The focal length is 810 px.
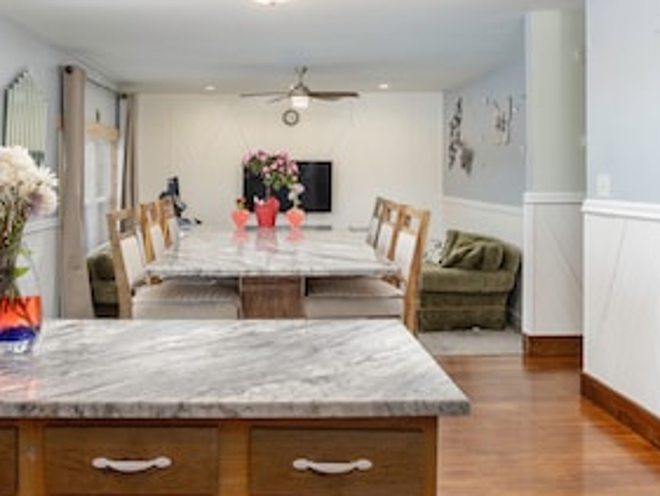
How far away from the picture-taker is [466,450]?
3.82 meters

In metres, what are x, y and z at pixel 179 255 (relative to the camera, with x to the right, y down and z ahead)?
(-0.80, 0.04, 4.26)

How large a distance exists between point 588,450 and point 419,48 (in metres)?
3.91

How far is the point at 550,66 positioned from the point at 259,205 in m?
2.26

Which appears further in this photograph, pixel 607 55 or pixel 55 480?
pixel 607 55

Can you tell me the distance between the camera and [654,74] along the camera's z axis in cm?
387

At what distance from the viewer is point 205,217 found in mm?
10710

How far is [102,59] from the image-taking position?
7.33m

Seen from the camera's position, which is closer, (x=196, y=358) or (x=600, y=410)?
(x=196, y=358)

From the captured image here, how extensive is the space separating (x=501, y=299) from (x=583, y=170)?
1.66 m

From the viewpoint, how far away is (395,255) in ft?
15.1

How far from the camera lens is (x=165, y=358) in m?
1.77

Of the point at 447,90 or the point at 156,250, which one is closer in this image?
the point at 156,250

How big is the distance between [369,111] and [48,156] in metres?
5.35

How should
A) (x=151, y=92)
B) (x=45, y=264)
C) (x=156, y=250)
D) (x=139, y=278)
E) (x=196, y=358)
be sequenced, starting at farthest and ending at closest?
(x=151, y=92) > (x=45, y=264) > (x=156, y=250) > (x=139, y=278) > (x=196, y=358)

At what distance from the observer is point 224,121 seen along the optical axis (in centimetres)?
1059

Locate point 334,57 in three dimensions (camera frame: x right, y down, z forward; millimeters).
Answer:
(29, -1738, 7338)

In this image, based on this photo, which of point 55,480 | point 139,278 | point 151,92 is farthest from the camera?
point 151,92

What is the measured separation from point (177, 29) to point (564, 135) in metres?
2.72

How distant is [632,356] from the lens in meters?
4.18

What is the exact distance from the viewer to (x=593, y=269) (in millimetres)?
4590

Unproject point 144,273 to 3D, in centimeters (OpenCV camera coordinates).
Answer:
(-90, 12, 385)

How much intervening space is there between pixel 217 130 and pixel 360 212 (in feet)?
7.09
